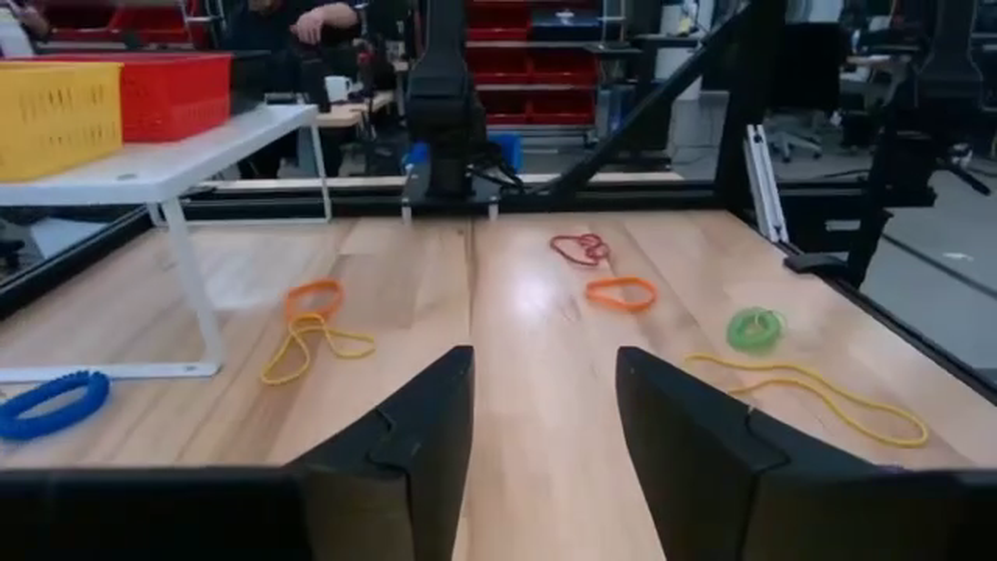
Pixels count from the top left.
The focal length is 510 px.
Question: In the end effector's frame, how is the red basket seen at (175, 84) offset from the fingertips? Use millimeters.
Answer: You'd move 255 mm left, 68 mm up and 303 mm forward.

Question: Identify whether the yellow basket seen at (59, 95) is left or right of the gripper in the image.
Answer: Left, that's it.

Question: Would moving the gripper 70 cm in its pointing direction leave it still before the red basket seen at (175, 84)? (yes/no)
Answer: no

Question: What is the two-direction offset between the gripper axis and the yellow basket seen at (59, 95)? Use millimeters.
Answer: It's 271 mm left and 60 mm up.

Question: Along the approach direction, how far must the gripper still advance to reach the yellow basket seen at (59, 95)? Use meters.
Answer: 0.217 m more.

